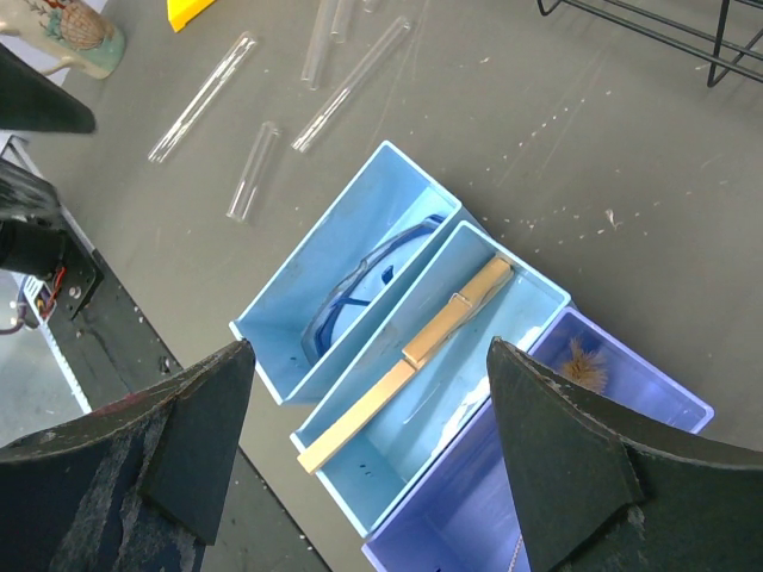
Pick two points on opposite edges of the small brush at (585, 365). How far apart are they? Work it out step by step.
Real span ≈ 2.1 cm
Edge pixels: (570, 358), (606, 375)
Span in the image = √((606 − 570)² + (375 − 358)²) = 40 px
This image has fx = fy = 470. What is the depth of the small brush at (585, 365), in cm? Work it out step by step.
Depth = focal length × real span / span in the image = 470 × 2.1 / 40 = 24.7 cm
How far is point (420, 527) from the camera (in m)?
0.292
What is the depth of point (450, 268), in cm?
28.0
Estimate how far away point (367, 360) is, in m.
0.283
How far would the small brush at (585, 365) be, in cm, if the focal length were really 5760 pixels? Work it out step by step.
Depth = focal length × real span / span in the image = 5760 × 2.1 / 40 = 302.4 cm
